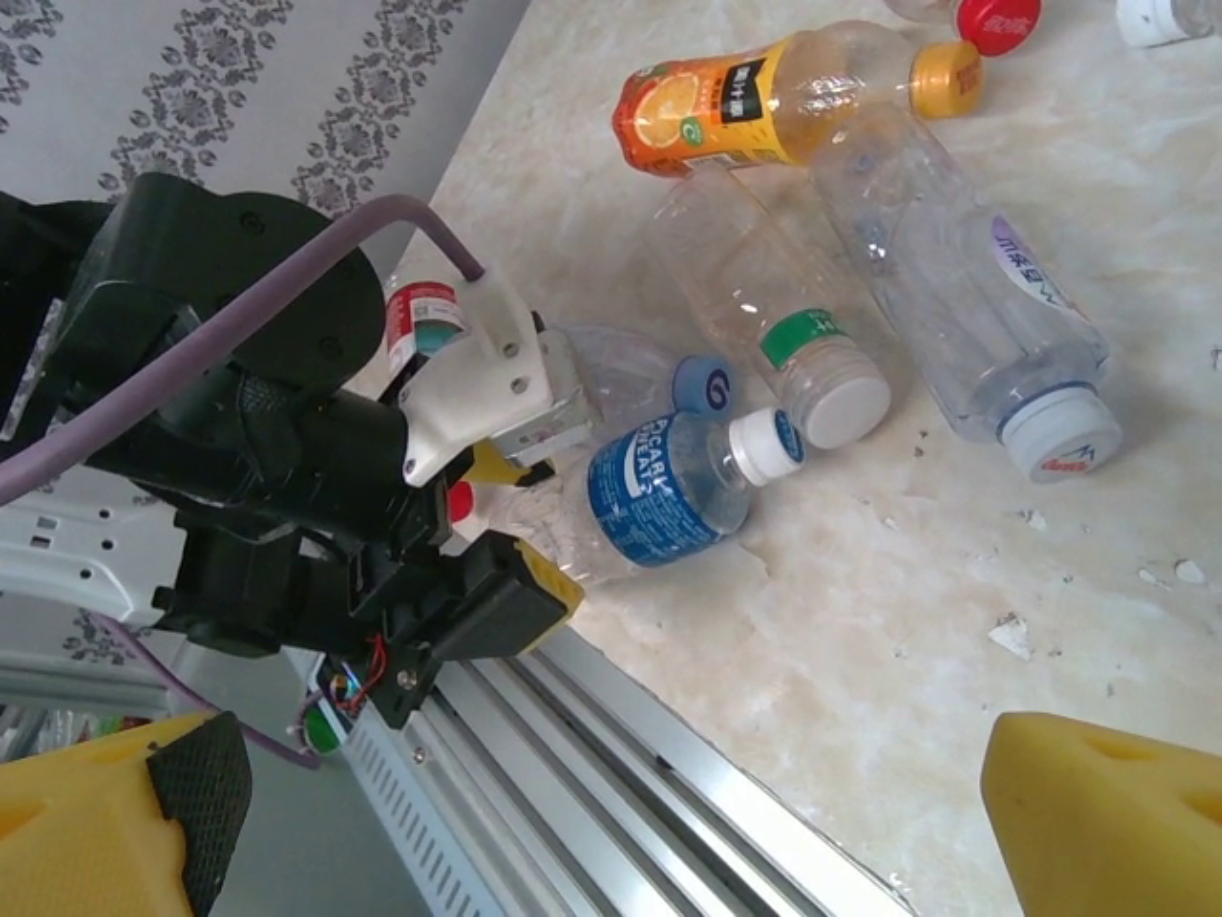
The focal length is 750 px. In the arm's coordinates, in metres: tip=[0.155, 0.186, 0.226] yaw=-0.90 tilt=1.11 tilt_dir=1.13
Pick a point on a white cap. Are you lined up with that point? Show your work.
White cap: at (1062, 434)
Going straight down, the gripper lands at: (1071, 811)
Offset right in the image ~ 0.036 m
Offset up in the image ~ 0.106 m
Image right, in the arm's axes = (cos(yaw), sin(yaw)) = (cos(-0.90), sin(-0.90)) = (0.622, -0.783)
Image up, in the arm's axes = (-sin(yaw), cos(yaw)) = (0.783, 0.622)
Move = offset right * image right + offset up * image up = 0.036 * (0.622, -0.783) + 0.106 * (0.783, 0.622) = (0.105, 0.038) m
Goal = tip + move = (0.155, 0.186) + (0.105, 0.038) = (0.260, 0.224) m
Length of the move = sqrt(0.105**2 + 0.038**2) = 0.112 m
Lined up (within 0.02 m)? 0.112 >= 0.02, so no
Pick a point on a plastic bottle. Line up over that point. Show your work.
Plastic bottle: at (1007, 354)
Going straight down, the gripper lands at: (1071, 811)
Offset right in the image ~ 0.029 m (measured parallel to the ground, though from here the point appears left of the landing spot)
Offset up in the image ~ 0.134 m
Image right, in the arm's axes = (cos(yaw), sin(yaw)) = (cos(-0.90), sin(-0.90)) = (0.622, -0.783)
Image up, in the arm's axes = (-sin(yaw), cos(yaw)) = (0.783, 0.622)
Move = offset right * image right + offset up * image up = 0.029 * (0.622, -0.783) + 0.134 * (0.783, 0.622) = (0.123, 0.061) m
Goal = tip + move = (0.155, 0.186) + (0.123, 0.061) = (0.278, 0.247) m
Length of the move = sqrt(0.123**2 + 0.061**2) = 0.137 m
Lined up before moving (within 0.02 m)? 0.137 >= 0.02, so no
